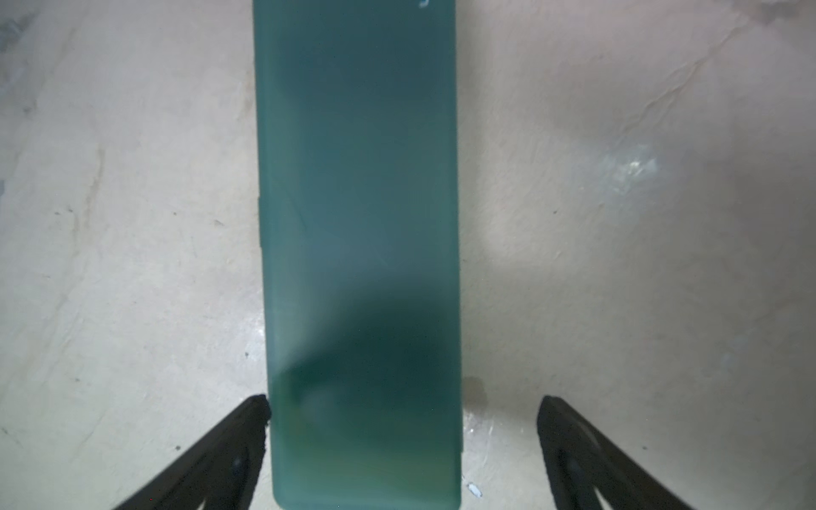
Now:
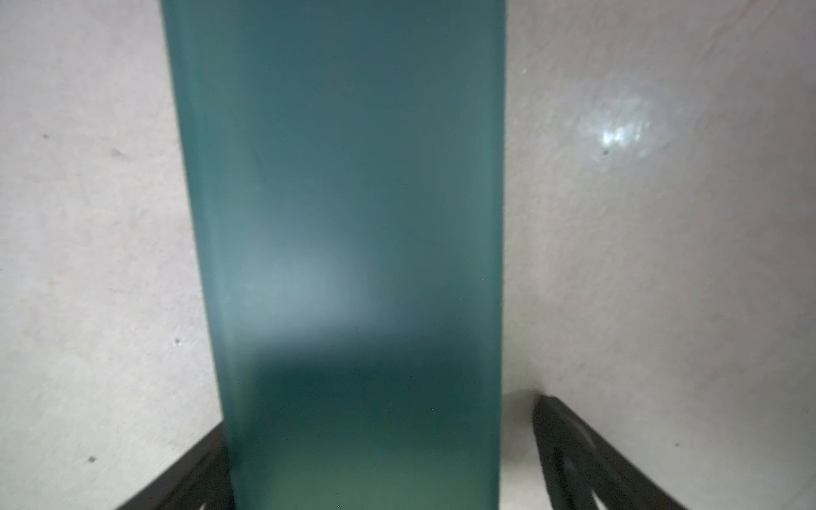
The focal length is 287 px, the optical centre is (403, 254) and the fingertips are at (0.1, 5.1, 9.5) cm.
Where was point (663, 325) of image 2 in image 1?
[617, 342]
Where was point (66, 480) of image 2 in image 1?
[158, 464]
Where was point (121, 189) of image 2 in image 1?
[218, 246]
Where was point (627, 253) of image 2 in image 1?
[580, 285]
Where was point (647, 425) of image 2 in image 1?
[615, 429]
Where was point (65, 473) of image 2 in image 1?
[157, 458]
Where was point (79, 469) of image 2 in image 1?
[168, 456]
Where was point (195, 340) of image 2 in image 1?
[259, 354]
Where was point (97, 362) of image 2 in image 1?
[189, 370]
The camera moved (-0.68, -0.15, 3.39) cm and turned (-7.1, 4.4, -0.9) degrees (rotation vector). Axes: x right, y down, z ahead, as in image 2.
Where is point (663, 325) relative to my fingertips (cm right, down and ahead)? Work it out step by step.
Match in image 1: (617, 342)
Lens distortion: small
Without the rotation = (617, 342) rotated by (7.1, -4.4, 0.9) degrees = (578, 304)
Disparity in x = 578 - 663 = -85 px
Pixels from centre = 578 - 403 = 175 px
Depth = (focal length * move right - pixels from centre * move ahead) / disparity = (287 * (-0.68) - 175 * 3.39) / (-85) = (-195.16 - 593.25) / (-85) = -788.41 / (-85) = 9.3 cm
Right of the camera = (x - centre x) * depth / focal length = (663 - 403) * 9.3 / 287 = 8.4 cm
Down from the camera = (y - centre y) * depth / focal length = (325 - 254) * 9.3 / 287 = 2.3 cm
Offset = (right, down, depth) - fingertips = (8.4, 2.3, 9.3) - (0.1, 5.1, 9.5) = (8.3, -2.8, -0.2) cm
Between the fingers? no
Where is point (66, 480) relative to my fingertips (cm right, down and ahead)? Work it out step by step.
Match in image 1: (158, 464)
Lens distortion: small
Without the rotation = (158, 464) rotated by (7.1, -4.4, 0.9) degrees = (136, 422)
Disparity in x = 136 - 66 = 70 px
Pixels from centre = 136 - 403 = -267 px
Depth = (focal length * move right - pixels from centre * move ahead) / disparity = (287 * (-0.68) - (-267) * 3.39) / 70 = (-195.16 - (-905.13)) / 70 = 709.97 / 70 = 10.1 cm
Right of the camera ≈ -11.9 cm
Down from the camera ≈ 7.5 cm
Offset = (right, down, depth) - fingertips = (-11.9, 7.5, 10.1) - (0.1, 5.1, 9.5) = (-12.0, 2.4, 0.6) cm
Between the fingers? no
